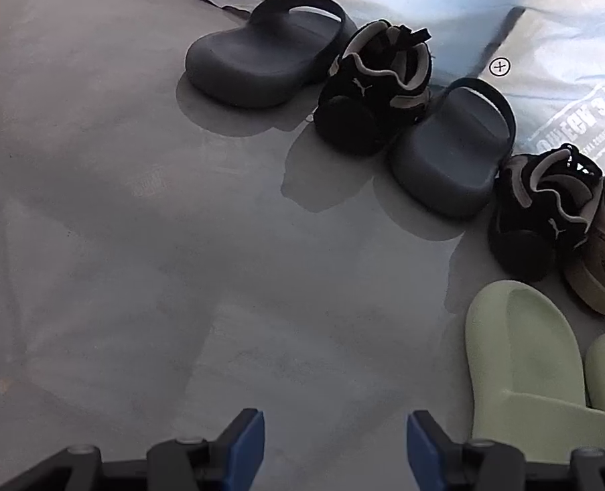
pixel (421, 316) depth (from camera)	32.4 centimeters
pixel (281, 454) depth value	22.3 centimeters
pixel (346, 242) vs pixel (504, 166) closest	Pixel (346, 242)
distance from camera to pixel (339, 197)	37.8 centimeters
